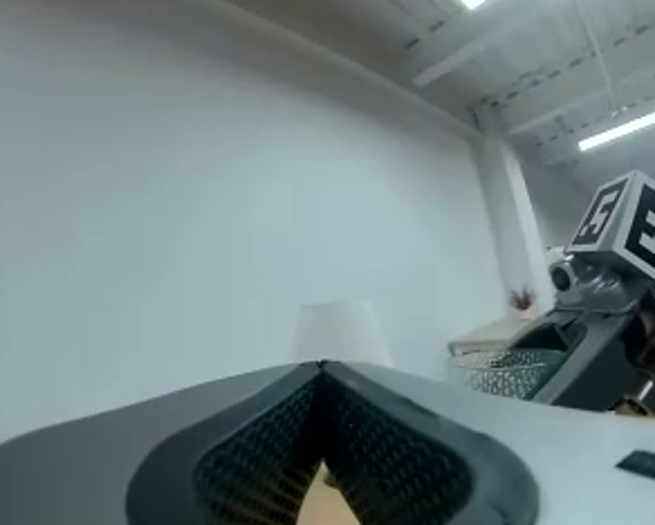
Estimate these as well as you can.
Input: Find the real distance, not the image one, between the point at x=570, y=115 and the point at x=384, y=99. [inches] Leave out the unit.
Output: 115.9
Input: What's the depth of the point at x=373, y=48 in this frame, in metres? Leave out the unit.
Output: 1.920
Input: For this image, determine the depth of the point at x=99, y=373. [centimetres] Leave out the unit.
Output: 98.4
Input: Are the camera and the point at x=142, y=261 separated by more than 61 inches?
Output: No.
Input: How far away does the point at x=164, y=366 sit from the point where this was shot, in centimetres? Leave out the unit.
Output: 111.7
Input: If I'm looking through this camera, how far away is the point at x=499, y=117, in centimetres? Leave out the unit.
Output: 298.5
